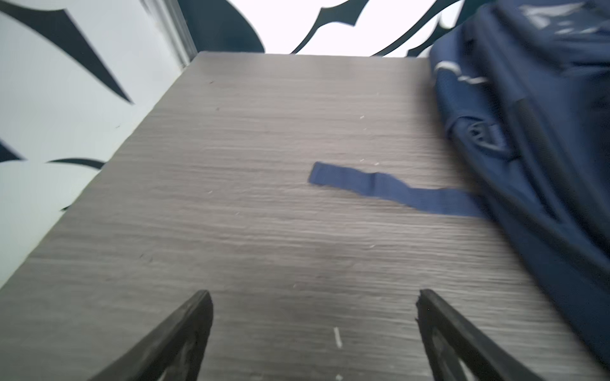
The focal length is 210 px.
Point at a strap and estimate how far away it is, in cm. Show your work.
Location: (450, 201)
Edge pixels: (311, 171), (484, 210)
Span in the image = sqrt((484 - 311)^2 + (210 - 171)^2) = 177 px
Actual span: about 15.2 cm
Distance = focal length * actual span / span in the image = 210 * 15.2 / 177 = 18.0 cm
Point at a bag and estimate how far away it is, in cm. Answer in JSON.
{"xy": [522, 64], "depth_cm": 20.1}
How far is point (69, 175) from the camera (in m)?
0.238
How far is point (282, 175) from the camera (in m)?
0.210
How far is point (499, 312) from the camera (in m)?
0.137
